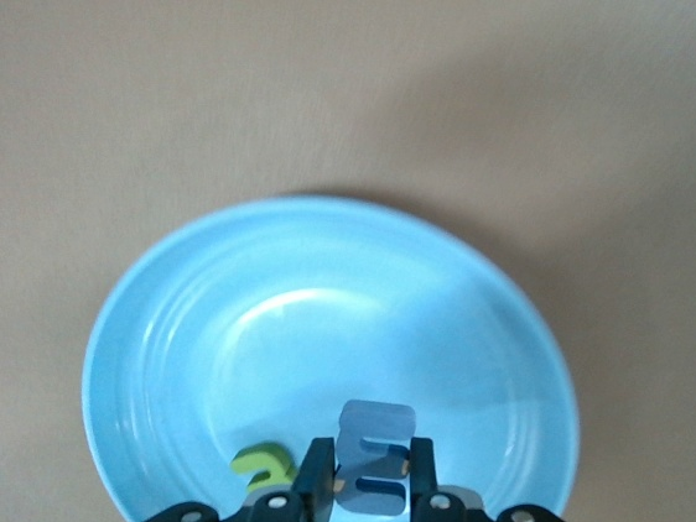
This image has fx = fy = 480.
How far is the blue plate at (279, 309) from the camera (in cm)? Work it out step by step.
Real size ≈ 18.3 cm
Edges: (86, 363), (559, 353)
Size in pixels = √((559 − 86)² + (363 − 353)²) = 473 px
Depth = focal length × real size / size in pixels = 480 × 18.3 / 473 = 18.6 cm
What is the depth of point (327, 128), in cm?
18.0
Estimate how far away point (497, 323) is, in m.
0.185
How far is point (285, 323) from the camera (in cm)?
20.2
